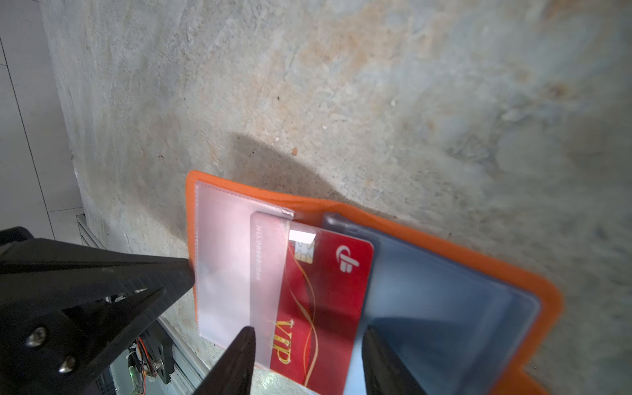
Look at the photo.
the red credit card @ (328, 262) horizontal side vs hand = right
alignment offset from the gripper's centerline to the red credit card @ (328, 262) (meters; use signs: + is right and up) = [0.010, 0.030]
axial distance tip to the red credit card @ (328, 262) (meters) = 0.010
